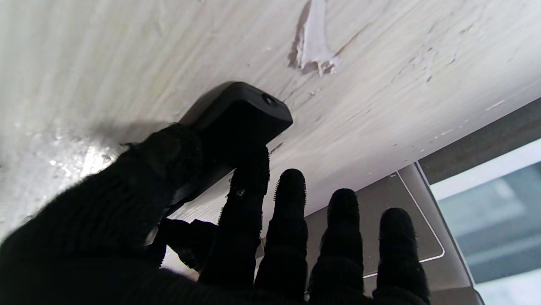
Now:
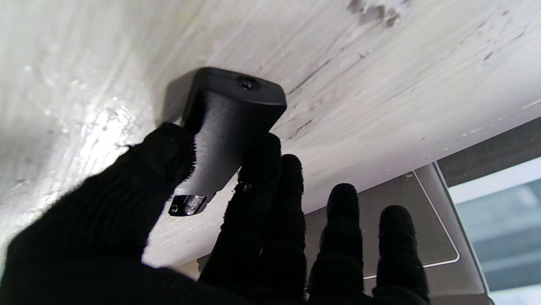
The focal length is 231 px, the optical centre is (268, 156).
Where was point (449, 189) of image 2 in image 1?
[430, 186]
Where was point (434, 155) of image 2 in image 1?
[412, 157]
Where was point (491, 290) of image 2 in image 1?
[477, 283]
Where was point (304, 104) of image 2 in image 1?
hidden
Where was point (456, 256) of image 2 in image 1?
[442, 252]
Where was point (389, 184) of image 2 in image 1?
[376, 185]
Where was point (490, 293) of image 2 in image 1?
[476, 285]
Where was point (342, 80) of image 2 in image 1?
[298, 113]
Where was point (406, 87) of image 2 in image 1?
[361, 110]
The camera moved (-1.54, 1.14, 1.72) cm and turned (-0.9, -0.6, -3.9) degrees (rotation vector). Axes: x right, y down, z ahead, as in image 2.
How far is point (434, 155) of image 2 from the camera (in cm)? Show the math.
In image 1: (412, 157)
Lens distortion: small
With the camera's turn undone = (412, 157) rotated by (0.9, 0.6, 3.9) degrees = (415, 163)
Disparity in x = 415 - 434 = -19 px
Pixels from centre = 415 - 268 = 147 px
Depth = (focal length × move right - pixels from centre × move ahead) / disparity = (231 × (-1.54) - 147 × 1.72) / (-19) = (-355.74 - 252.84) / (-19) = -608.58 / (-19) = 32.0 cm
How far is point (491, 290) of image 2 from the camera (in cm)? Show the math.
In image 1: (477, 283)
Lens distortion: too large to triangulate
Depth by eye ≈ 32.8 cm
